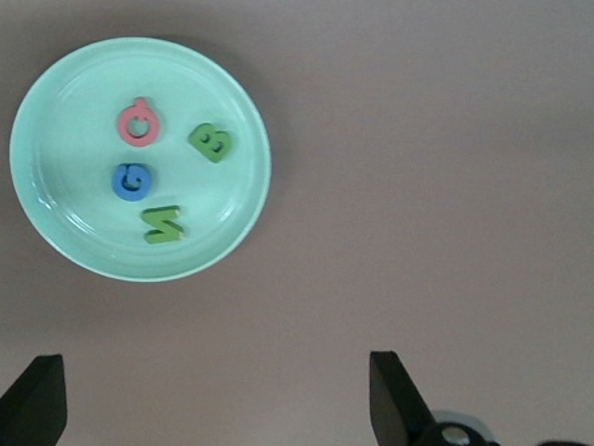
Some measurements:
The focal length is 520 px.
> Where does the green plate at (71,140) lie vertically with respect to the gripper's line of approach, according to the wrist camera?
Around 5.6 cm up, I think.
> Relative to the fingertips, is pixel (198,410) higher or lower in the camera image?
Pixel (198,410) is lower in the camera image.
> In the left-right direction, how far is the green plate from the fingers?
Probably 13.0 cm to the left.
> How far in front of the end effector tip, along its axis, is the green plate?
It's 25.5 cm.
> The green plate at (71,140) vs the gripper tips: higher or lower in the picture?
The green plate at (71,140) is higher in the picture.
